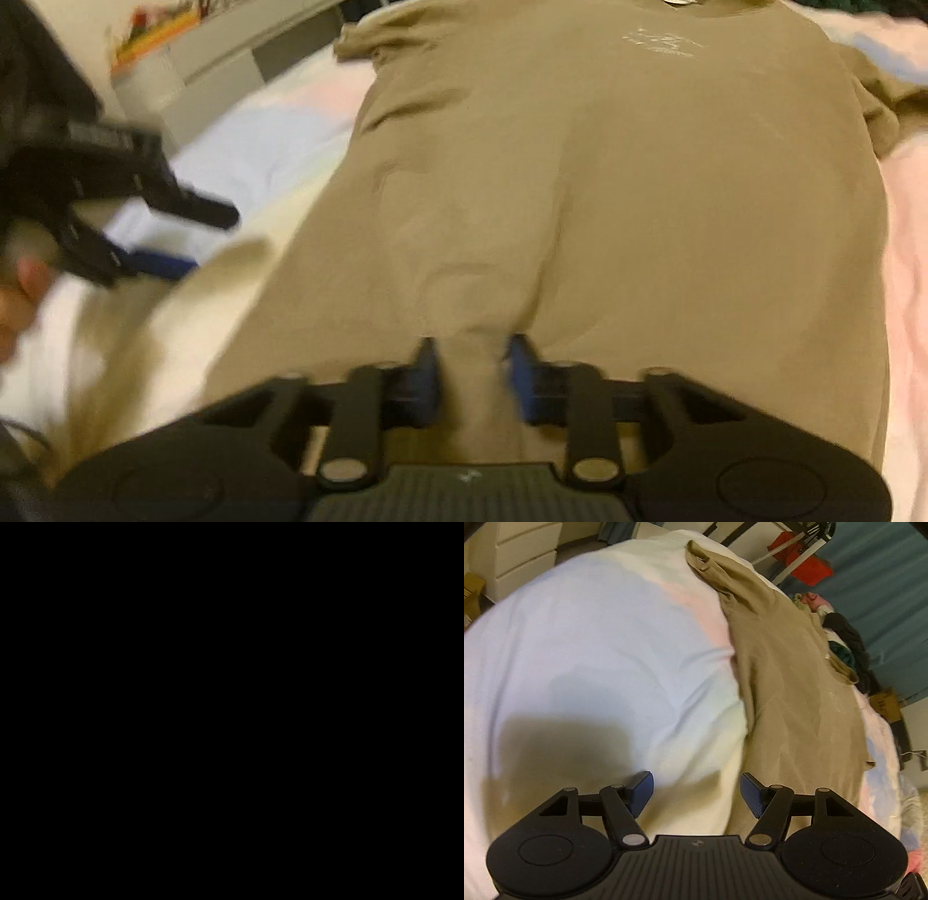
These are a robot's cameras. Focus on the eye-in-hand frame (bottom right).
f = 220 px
the spot at column 704, row 609 depth estimate: 13.5 in.
the pastel duvet @ column 602, row 644 / the spot at column 806, row 593 distance: 63.1 in.
nearest pick (the spot at column 761, row 545, the pastel duvet @ column 602, row 644): The pastel duvet @ column 602, row 644.
closer one (the spot at column 567, row 662, the spot at column 670, row 647): The spot at column 567, row 662.
range to the spot at column 596, row 616: 8.7 in.
straight-line distance the spot at column 862, row 673 to the spot at column 670, row 647: 63.4 in.
